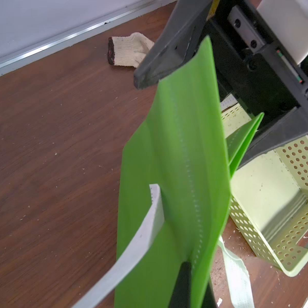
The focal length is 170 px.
estimated depth of the surface at 292,51: 12.0 centimeters.
the beige glove at 127,52 observed depth: 41.0 centimeters.
shallower of the surface at 113,53 and the surface at 71,240: The surface at 71,240.
depth reading for the surface at 278,163: 36.7 centimeters.
the surface at 72,262 depth value: 30.6 centimeters.
the surface at 108,112 distance from viewpoint: 38.4 centimeters.
